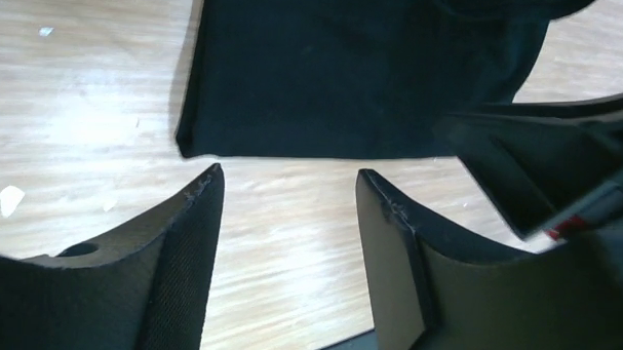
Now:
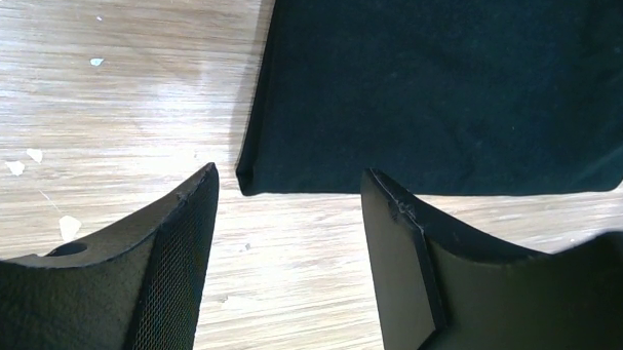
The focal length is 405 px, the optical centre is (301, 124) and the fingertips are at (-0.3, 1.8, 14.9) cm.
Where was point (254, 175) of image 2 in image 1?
[192, 139]
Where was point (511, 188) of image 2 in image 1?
[410, 152]
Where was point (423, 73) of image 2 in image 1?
[332, 48]
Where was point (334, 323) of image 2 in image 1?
[269, 296]
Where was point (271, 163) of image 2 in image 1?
[208, 128]
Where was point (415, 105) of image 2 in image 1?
[327, 76]
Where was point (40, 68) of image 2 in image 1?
out of view
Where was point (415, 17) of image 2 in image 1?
[322, 0]
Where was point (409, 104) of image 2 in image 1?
[322, 75]
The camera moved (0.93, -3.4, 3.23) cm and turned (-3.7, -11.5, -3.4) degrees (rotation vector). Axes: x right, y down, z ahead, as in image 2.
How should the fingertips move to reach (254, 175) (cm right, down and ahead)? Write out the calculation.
Match in image 1: (192, 139)
Lens distortion: small
Corrected for the turn = (192, 139) rotated by (3.7, 11.5, 3.4) degrees = (276, 109)
Parallax in y = 109 − 175 = -66 px
Pixels from centre = 109 − 124 = -15 px
Depth = (focal length × move down − pixels from centre × move ahead) ÷ parallax = (405 × (-3.4) − (-15) × 3.23) ÷ (-66) = (-1377 − (-48.45)) ÷ (-66) = -1328.55 ÷ (-66) = 20.1 cm
Right of the camera = (x − centre x) × depth ÷ focal length = (254 − 301) × 20.1 ÷ 405 = -2.3 cm
Down from the camera = (y − centre y) × depth ÷ focal length = (175 − 124) × 20.1 ÷ 405 = 2.5 cm
From the fingertips = (right, down, depth) − fingertips = (-2.3, 2.5, 20.1) − (-0.3, 1.8, 14.9) = (-2.0, 0.7, 5.2) cm
Between the fingers? no
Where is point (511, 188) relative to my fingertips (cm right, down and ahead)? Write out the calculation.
Match in image 1: (410, 152)
Lens distortion: small
Corrected for the turn = (410, 152) rotated by (3.7, 11.5, 3.4) degrees = (502, 136)
Parallax in y = 136 − 188 = -52 px
Pixels from centre = 136 − 124 = 12 px
Depth = (focal length × move down − pixels from centre × move ahead) ÷ parallax = (405 × (-3.4) − 12 × 3.23) ÷ (-52) = (-1377 − 38.76) ÷ (-52) = -1415.76 ÷ (-52) = 27.2 cm
Right of the camera ≈ 14.2 cm
Down from the camera ≈ 4.4 cm
From the fingertips = (right, down, depth) − fingertips = (14.2, 4.4, 27.2) − (-0.3, 1.8, 14.9) = (14.5, 2.6, 12.3) cm
Between the fingers? no
